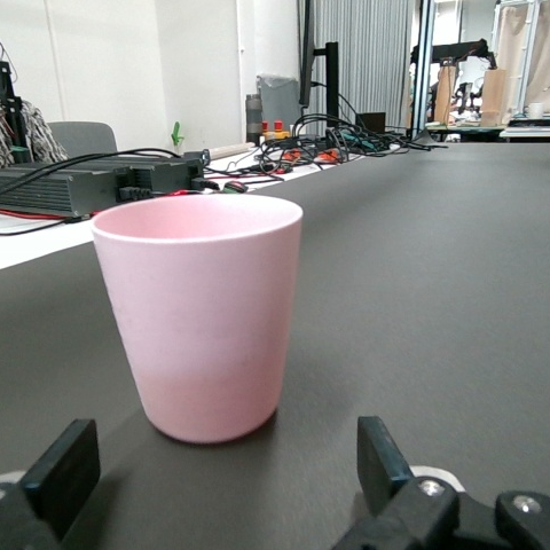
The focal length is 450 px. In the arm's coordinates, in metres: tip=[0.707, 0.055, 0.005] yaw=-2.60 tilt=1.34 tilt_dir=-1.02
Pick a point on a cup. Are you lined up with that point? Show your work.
Cup: pixel (198, 327)
Going straight down, the gripper lands at: (230, 447)
Gap right in the picture ~ -0.005 m
Gap up in the picture ~ -0.010 m, after correcting for the viewing angle (in raw pixels, the point is above the landing spot)
Picture right, in the arm's axes = (cos(yaw), sin(yaw)) = (cos(-2.60), sin(-2.60)) = (-0.857, -0.516)
Picture up, in the arm's axes = (-sin(yaw), cos(yaw)) = (0.516, -0.857)
Move = gap right * picture right + gap up * picture up = -0.005 * (-0.857, -0.516) + (-0.010) * (0.516, -0.857) = (-0.001, 0.011) m
Target = tip + move = (0.707, 0.055) + (-0.001, 0.011) = (0.706, 0.066) m
Distance to move = sqrt((-0.001)**2 + 0.011**2) = 0.011 m
Lined up (within 0.02 m)? 0.011 < 0.02, so yes
